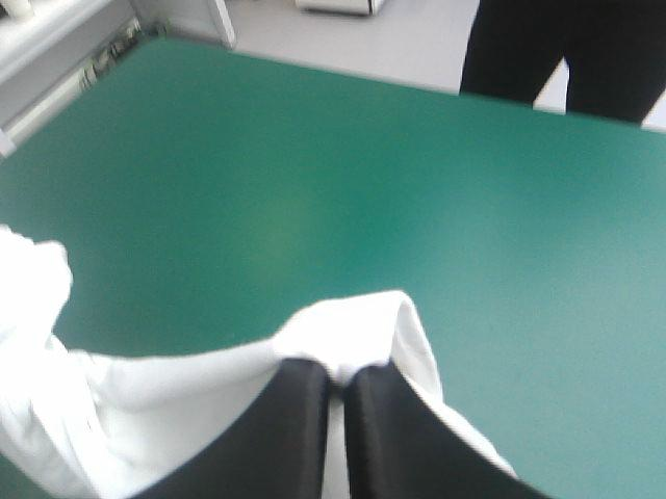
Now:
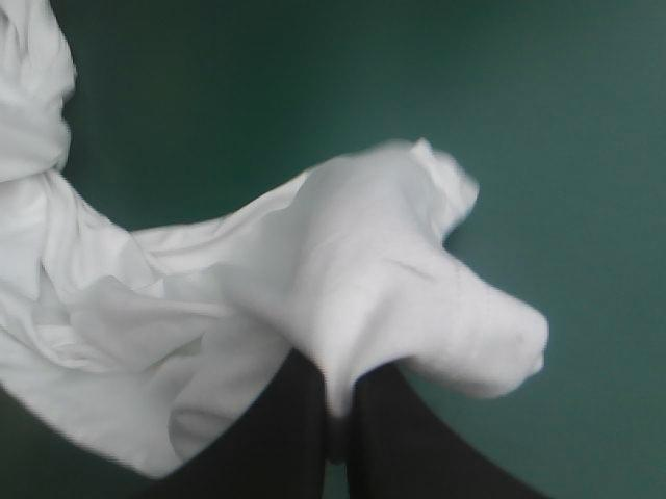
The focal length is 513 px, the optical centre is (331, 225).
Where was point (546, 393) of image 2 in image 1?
out of view
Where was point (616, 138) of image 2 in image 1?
out of view
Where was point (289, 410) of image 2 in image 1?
on the gripper
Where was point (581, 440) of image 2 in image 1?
out of view
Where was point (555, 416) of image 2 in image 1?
out of view
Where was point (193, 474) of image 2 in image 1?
on the gripper
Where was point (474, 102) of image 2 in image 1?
[563, 299]
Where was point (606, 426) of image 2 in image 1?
out of view
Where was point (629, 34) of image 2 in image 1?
out of view
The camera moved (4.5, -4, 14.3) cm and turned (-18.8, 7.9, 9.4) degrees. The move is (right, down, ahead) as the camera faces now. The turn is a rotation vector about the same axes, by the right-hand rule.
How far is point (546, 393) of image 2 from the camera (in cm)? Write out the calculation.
Match in image 1: out of view, so can't triangulate
Depth: about 35.2 cm
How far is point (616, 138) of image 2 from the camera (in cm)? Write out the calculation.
Match in image 1: out of view, so can't triangulate
Depth: about 38.7 cm
